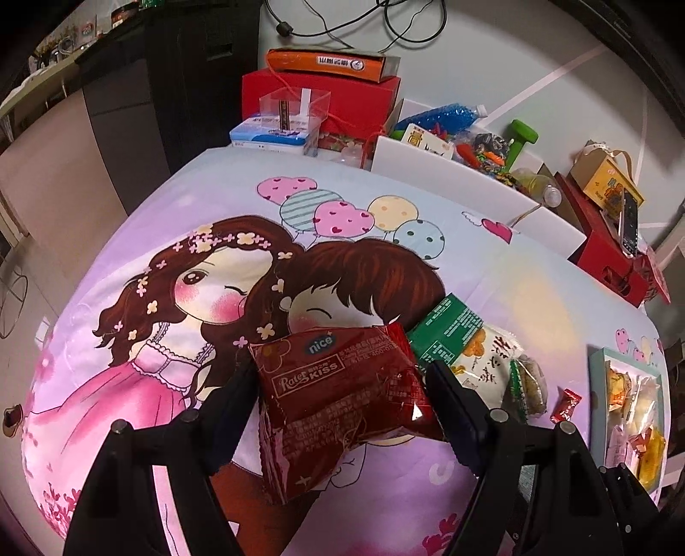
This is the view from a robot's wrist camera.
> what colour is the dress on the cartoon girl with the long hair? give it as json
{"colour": "pink"}
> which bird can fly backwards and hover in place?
a hummingbird
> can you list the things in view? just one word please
snacks
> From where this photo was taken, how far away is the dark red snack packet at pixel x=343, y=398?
~9.0 centimetres
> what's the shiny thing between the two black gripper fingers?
it's a snack packet.
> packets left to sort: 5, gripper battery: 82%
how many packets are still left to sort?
there are 5 packets left to sort.
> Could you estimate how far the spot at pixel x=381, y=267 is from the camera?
~24.3 centimetres
